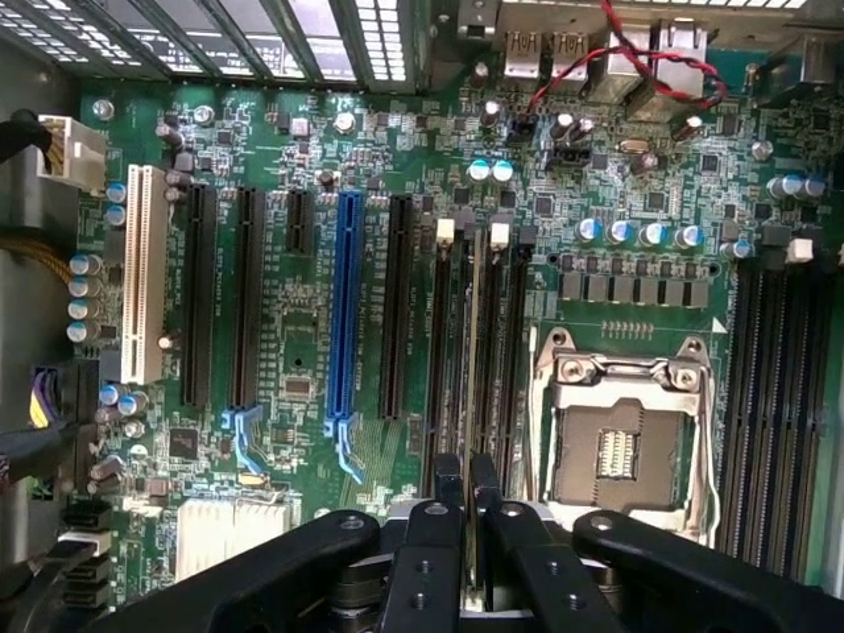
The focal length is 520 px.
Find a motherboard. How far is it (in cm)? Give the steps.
Location: (347, 289)
Edge pixels: (74, 339), (829, 313)
Span in the image = √((829 − 74)² + (339 − 313)²) = 755 px
Real span ≈ 30.5 cm
Depth = focal length × real span ÷ span in the image = 520 × 30.5 ÷ 755 = 21.0 cm
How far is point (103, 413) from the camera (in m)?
0.204
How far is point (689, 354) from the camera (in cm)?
21.2
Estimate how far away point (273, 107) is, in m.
0.211
